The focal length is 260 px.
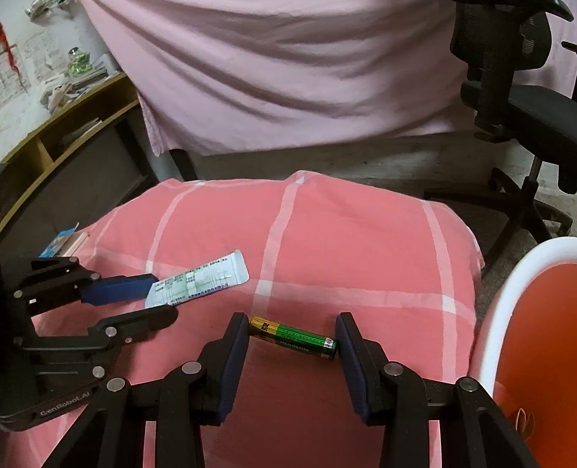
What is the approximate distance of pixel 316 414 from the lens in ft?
0.300

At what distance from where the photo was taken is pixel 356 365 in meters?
0.080

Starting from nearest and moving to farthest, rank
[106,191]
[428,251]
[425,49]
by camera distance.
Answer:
1. [428,251]
2. [425,49]
3. [106,191]

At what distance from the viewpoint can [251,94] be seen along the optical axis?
2.555 ft

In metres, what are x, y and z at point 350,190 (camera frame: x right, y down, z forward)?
(0.044, -0.032, 0.183)

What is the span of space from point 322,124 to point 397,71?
0.310 metres

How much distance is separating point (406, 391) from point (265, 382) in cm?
6.9

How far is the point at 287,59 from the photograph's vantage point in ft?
2.219

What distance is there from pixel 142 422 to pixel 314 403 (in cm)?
7.2

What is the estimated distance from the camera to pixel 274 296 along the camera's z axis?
0.466 ft

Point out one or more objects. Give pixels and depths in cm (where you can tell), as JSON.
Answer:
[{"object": "packet", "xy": [202, 280], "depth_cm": 15.8}, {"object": "pink sheet", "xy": [291, 54], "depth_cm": 65.7}, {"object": "orange liner", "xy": [559, 343]}, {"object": "black office chair", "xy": [545, 117]}]

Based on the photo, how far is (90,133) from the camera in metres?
0.647

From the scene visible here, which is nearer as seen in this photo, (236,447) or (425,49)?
(236,447)

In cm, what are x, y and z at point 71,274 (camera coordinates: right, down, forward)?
(-16.0, 2.6, 14.0)

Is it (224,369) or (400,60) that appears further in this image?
(400,60)

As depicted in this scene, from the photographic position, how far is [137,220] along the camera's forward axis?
0.226m

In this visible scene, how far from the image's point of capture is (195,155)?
1.107 metres
